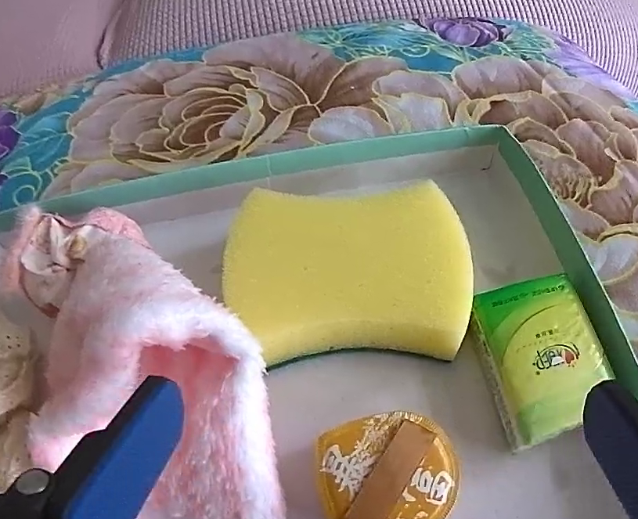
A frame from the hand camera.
Euclidean distance the surface at 387,70 to the surface at 376,162 = 107 mm
the surface at 471,467 range from camera = 165 mm
depth reading for the surface at 387,70 = 305 mm
distance the surface at 471,467 to the surface at 566,127 = 211 mm
excess range of the surface at 589,97 relative to the surface at 376,162 = 44 mm
distance camera to the surface at 236,299 = 178 mm
the surface at 636,142 camera distance = 249 mm
depth at the surface at 566,127 = 261 mm
